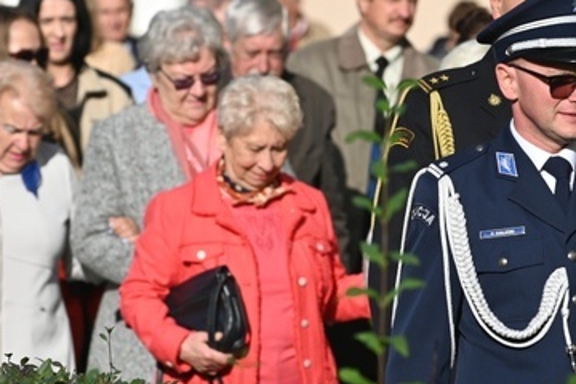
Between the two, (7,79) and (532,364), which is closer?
(532,364)

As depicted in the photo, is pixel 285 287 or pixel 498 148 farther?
pixel 285 287

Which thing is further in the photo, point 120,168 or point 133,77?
point 133,77

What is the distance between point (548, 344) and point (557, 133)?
19.4 inches

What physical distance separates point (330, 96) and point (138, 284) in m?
4.74

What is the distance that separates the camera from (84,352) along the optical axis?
52.2 feet

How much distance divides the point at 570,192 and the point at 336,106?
9.48 metres

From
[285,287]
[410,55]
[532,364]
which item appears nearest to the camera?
[532,364]

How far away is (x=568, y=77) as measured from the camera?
971cm

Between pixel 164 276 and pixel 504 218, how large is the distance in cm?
389

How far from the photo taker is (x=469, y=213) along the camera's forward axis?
389 inches

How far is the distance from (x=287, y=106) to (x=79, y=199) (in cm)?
171

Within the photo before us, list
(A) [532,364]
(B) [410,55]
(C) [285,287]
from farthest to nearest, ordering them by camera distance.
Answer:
(B) [410,55], (C) [285,287], (A) [532,364]

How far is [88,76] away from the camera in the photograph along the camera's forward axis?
18.8 metres

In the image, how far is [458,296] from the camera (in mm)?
9839

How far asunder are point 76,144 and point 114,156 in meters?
1.72

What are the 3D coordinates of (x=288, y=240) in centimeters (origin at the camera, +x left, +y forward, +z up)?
(0, 1362, -16)

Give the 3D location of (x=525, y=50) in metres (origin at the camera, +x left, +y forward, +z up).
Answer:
(-0.55, 9.70, 0.33)

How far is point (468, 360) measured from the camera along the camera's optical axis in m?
9.81

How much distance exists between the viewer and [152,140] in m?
15.3

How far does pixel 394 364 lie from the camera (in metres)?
9.76

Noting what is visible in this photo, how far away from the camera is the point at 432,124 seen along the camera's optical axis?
11.7 m

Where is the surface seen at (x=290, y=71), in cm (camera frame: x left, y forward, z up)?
(-1, 1920, 56)
